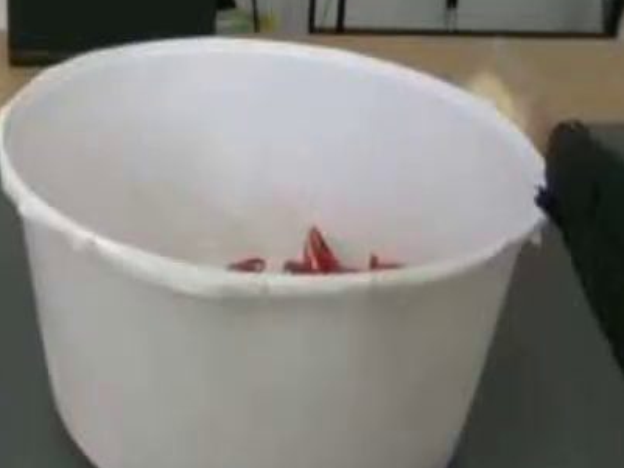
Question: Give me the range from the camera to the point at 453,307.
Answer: about 266 millimeters

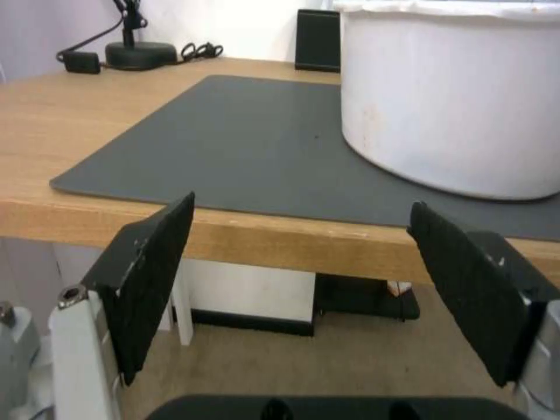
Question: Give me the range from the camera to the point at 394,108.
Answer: about 201 millimeters

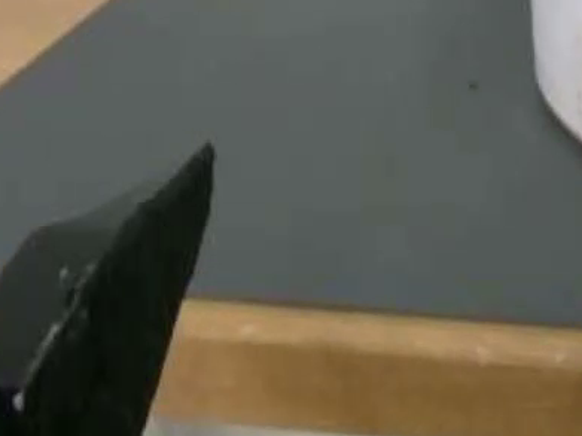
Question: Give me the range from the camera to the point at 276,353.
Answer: about 187 millimeters

